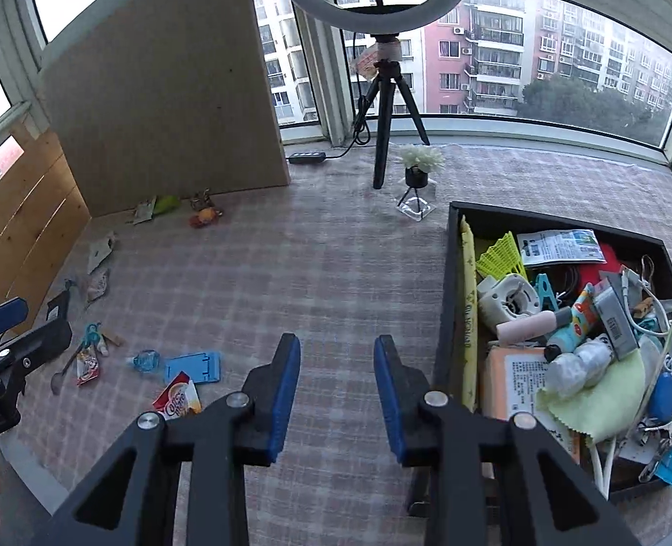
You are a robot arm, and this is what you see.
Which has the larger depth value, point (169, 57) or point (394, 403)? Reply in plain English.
Point (169, 57) is the more distant one.
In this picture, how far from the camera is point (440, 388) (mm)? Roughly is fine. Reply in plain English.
219 millimeters from the camera.
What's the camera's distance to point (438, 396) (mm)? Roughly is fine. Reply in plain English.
Roughly 79 millimeters.
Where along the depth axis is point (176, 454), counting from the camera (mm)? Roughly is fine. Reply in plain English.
I'd say 63 millimeters.
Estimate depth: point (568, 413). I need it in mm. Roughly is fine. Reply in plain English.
About 164 millimeters.
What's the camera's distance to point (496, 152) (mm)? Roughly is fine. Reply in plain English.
453 millimeters from the camera.
